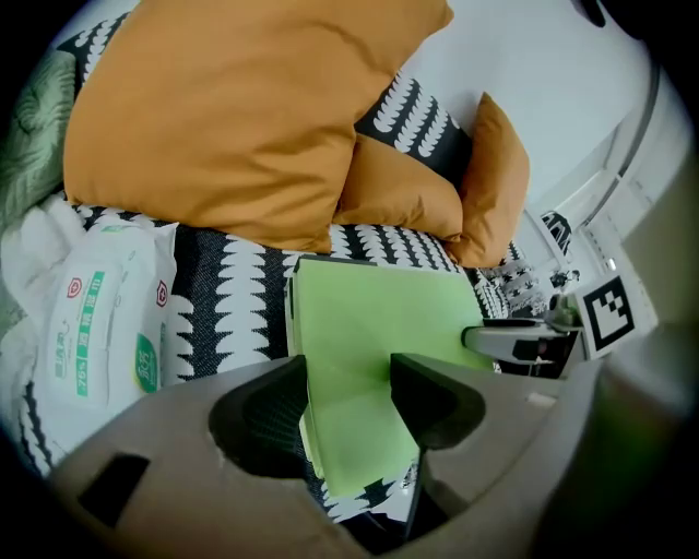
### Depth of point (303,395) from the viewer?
76 mm

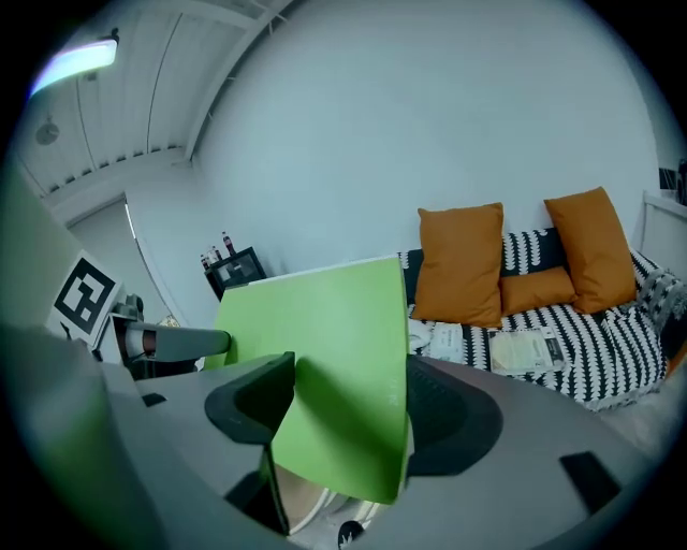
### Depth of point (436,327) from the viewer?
597 mm

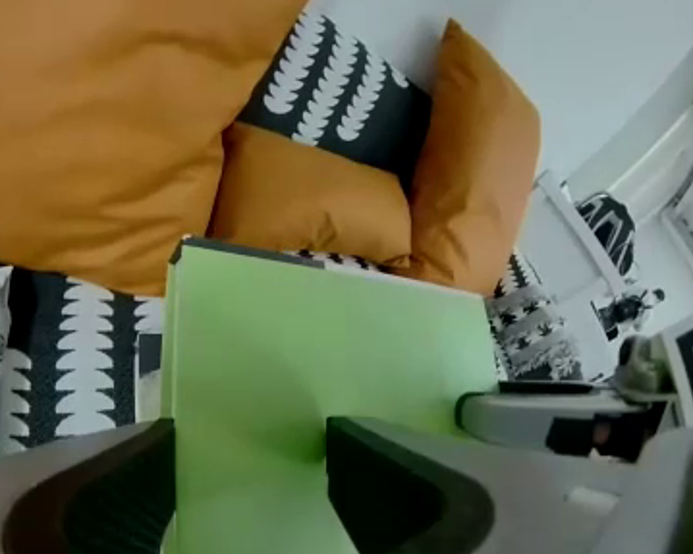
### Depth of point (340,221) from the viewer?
399 mm

